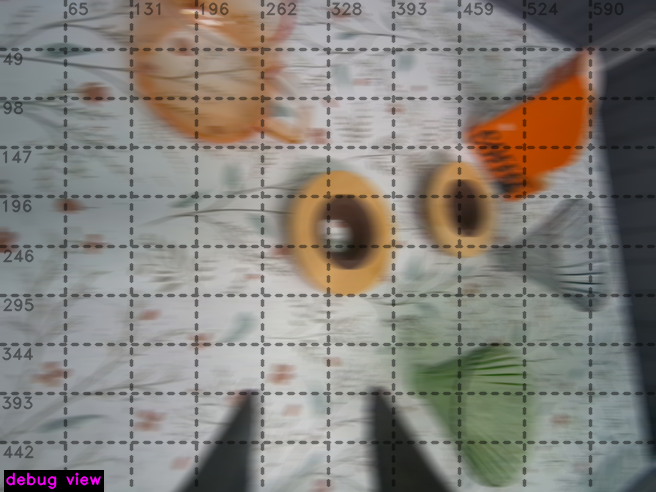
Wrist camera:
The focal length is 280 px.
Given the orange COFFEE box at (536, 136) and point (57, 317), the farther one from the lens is the orange COFFEE box at (536, 136).
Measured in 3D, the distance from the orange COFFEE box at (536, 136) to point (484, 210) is 0.094 metres.
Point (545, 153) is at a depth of 0.327 metres.
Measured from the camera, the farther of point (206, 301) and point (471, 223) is point (471, 223).
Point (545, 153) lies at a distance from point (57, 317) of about 0.465 metres.
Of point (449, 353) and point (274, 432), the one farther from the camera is point (449, 353).
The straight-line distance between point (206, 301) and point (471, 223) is 0.286 metres.
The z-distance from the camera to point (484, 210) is 0.325 metres.
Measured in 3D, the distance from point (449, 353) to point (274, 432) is 0.205 metres.
